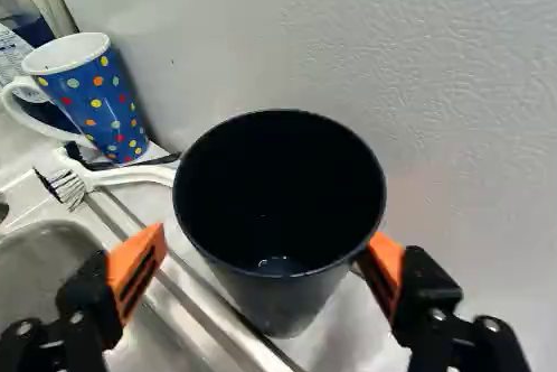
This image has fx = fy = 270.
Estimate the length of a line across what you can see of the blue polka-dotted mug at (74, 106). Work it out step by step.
Physical size ≈ 12.4 cm
Endpoints: (27, 125), (126, 86)
Size in pixels = sqrt((126 - 27)^2 + (125 - 86)^2) = 106 px
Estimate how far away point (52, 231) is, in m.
0.315
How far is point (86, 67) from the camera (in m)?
0.262
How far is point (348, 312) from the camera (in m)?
0.226
